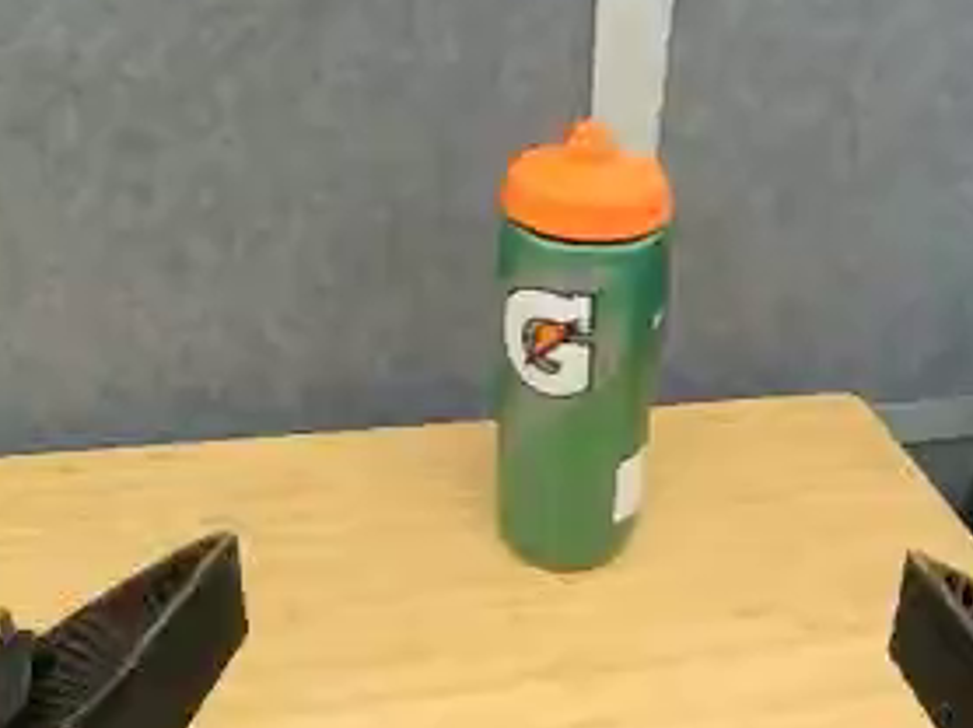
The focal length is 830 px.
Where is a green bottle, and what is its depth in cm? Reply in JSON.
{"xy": [586, 201], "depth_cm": 33.1}
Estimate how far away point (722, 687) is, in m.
0.386
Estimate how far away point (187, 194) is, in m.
0.456
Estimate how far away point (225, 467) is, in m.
0.491
